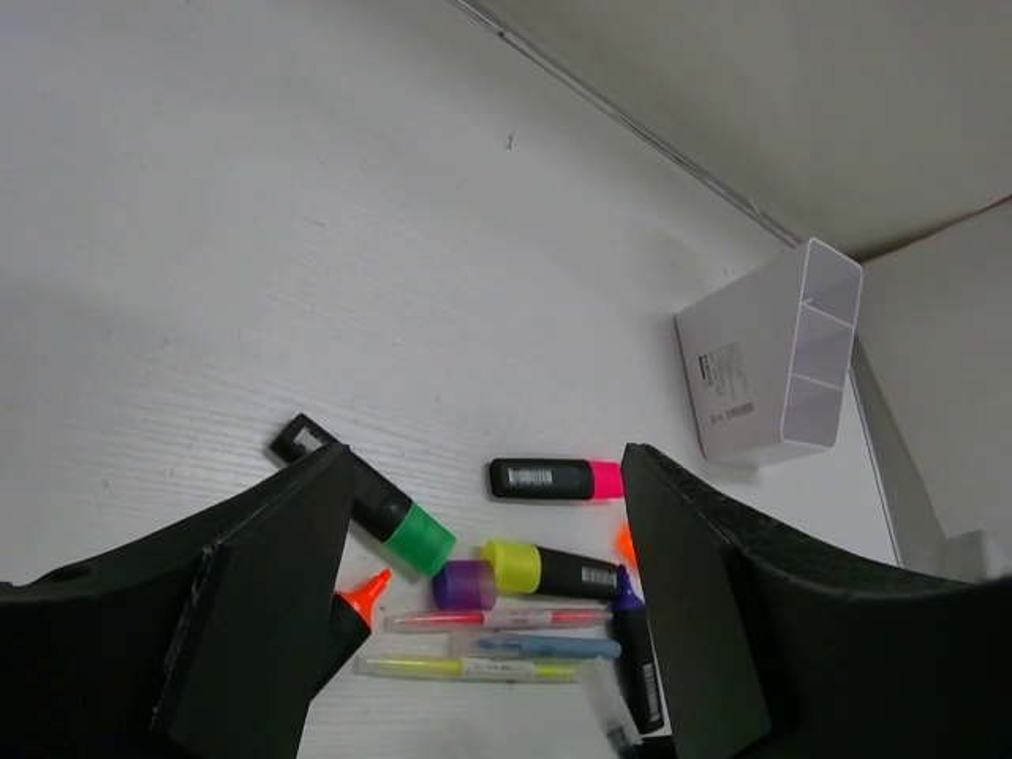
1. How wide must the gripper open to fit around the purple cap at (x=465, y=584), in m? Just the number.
0.034
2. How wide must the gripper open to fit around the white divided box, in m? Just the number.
0.142
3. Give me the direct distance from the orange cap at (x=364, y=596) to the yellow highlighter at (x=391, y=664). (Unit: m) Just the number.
0.039
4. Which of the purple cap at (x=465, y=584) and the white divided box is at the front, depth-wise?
purple cap
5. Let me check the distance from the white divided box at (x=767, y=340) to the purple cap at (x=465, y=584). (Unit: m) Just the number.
0.309
